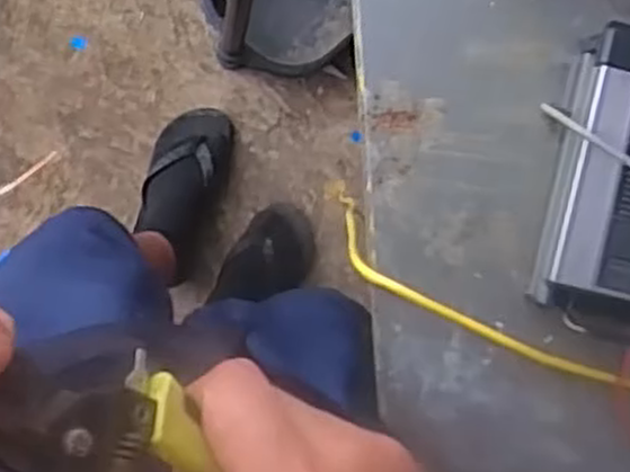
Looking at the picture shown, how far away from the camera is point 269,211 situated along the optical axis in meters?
1.353

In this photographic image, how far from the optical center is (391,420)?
1.974 ft

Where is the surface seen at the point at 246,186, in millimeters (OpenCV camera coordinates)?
(-105, -78, 1363)

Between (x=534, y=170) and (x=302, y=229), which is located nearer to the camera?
(x=534, y=170)

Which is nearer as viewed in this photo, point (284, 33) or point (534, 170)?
point (534, 170)

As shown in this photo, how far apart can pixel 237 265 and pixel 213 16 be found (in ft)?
1.258

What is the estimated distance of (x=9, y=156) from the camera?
1.329 m

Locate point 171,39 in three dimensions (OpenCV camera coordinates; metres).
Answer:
(-0.220, -0.303, 1.350)

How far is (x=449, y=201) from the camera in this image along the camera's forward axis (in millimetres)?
593

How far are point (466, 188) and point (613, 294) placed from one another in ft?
0.378

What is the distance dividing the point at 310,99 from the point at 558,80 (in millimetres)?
757

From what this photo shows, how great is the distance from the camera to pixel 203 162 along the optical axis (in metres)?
1.295

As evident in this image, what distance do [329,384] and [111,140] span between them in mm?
828

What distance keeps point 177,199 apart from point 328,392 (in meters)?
0.749

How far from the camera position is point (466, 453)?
604 millimetres

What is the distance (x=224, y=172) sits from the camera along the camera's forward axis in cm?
135.2

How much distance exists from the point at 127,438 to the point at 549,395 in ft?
1.325

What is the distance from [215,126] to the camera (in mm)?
1298

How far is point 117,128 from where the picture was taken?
134.3 cm

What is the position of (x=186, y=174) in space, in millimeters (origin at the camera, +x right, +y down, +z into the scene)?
(-187, -92, 1300)
